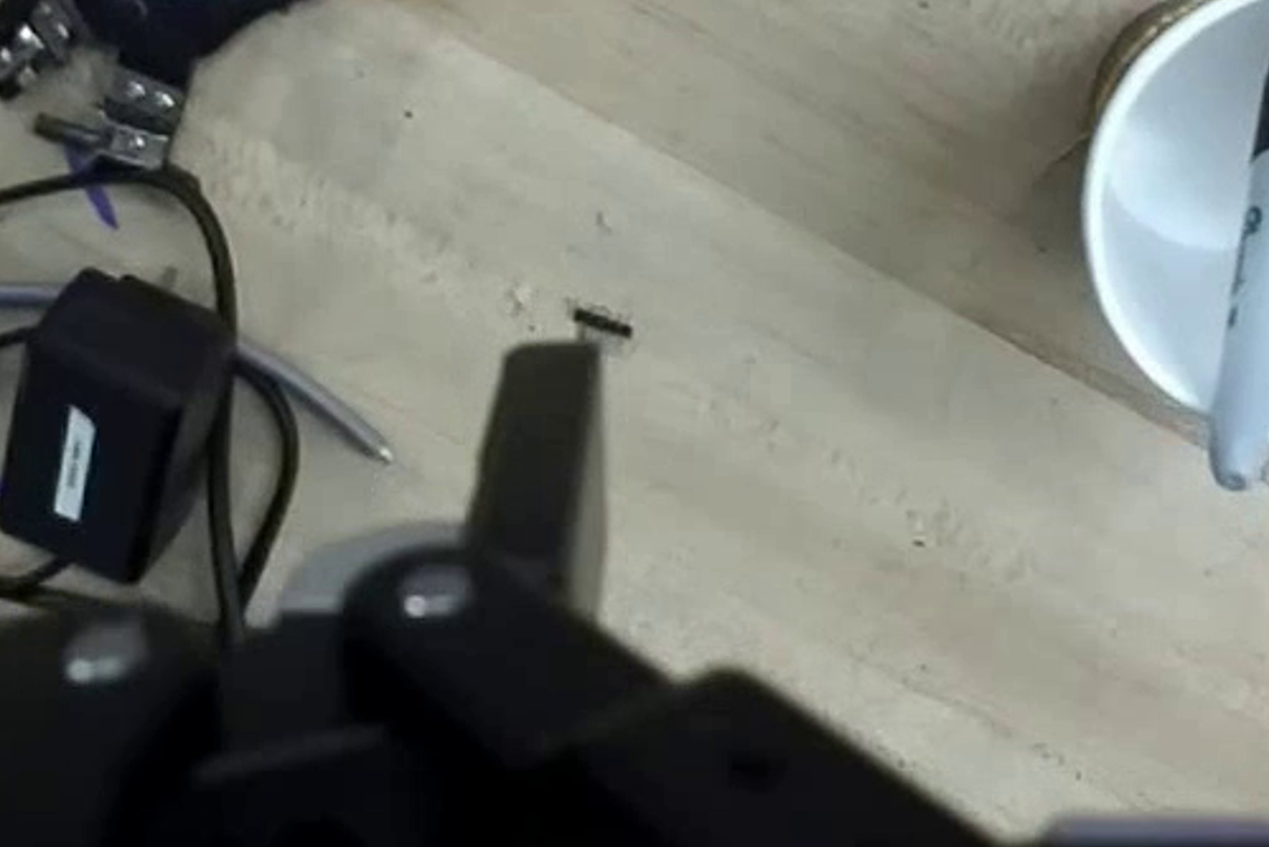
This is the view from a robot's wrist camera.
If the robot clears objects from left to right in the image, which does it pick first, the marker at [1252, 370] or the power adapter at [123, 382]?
The power adapter.

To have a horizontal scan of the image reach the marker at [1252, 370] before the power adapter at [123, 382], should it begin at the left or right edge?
Right.

